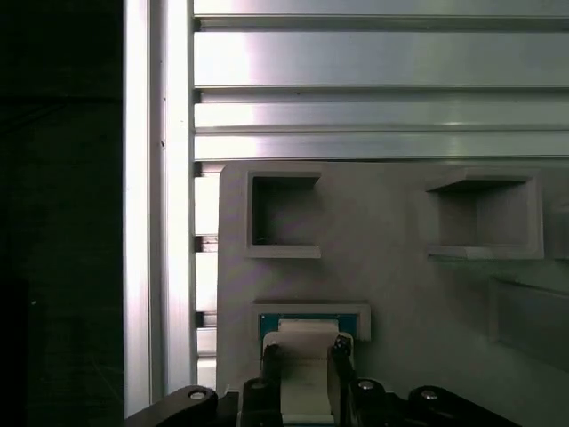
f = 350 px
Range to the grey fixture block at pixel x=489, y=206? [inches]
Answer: 6.8 in
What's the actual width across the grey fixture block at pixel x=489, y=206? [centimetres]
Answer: 4.7 cm
